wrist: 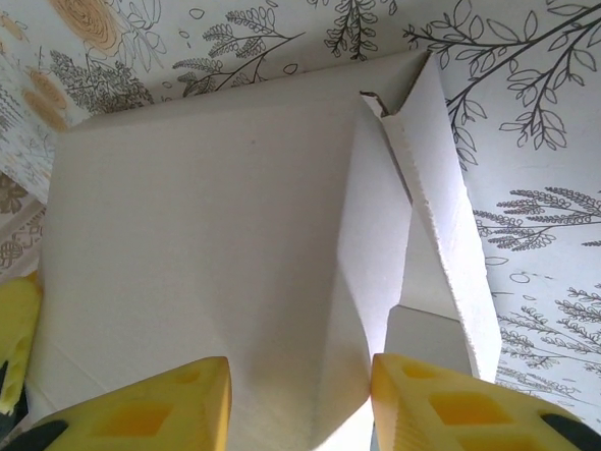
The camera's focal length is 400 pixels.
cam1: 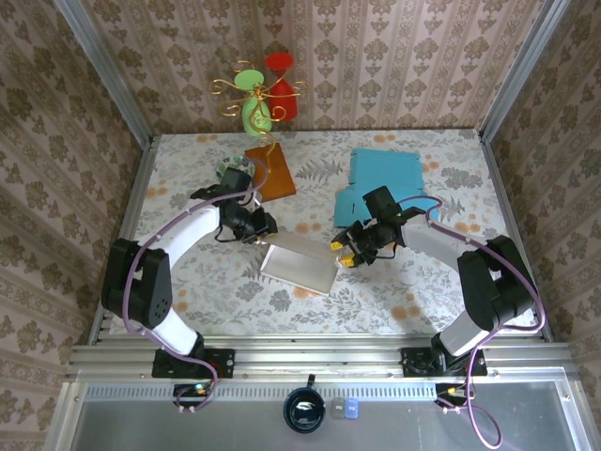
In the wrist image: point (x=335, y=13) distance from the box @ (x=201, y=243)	0.08 m
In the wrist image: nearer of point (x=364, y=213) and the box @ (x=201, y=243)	Point (x=364, y=213)
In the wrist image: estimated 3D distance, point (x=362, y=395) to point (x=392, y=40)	0.09 m
